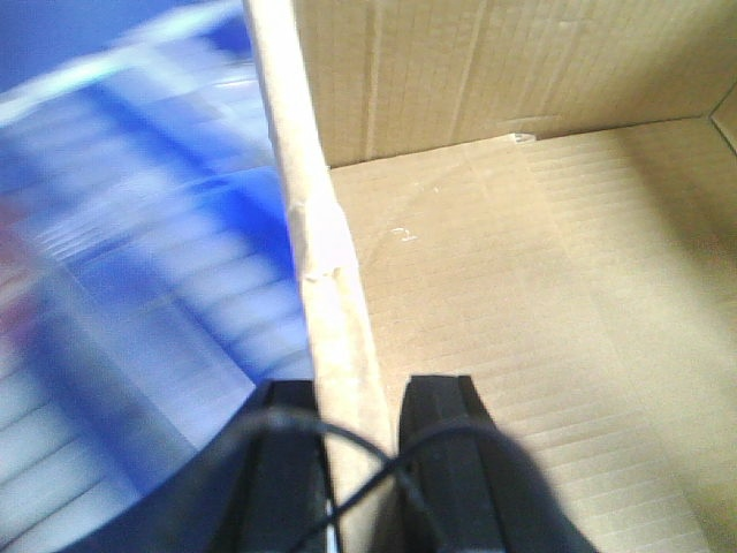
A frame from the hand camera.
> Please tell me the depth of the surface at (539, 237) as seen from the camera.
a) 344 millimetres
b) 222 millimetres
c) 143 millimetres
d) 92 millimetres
a)
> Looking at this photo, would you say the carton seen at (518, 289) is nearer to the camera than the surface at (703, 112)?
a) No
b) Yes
b)
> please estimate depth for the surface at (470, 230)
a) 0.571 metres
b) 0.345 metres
b)
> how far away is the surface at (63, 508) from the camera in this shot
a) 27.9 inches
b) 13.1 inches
b)
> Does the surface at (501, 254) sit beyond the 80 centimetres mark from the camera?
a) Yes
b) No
b)
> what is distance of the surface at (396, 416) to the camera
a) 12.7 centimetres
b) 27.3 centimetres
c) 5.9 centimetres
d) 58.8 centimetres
b)
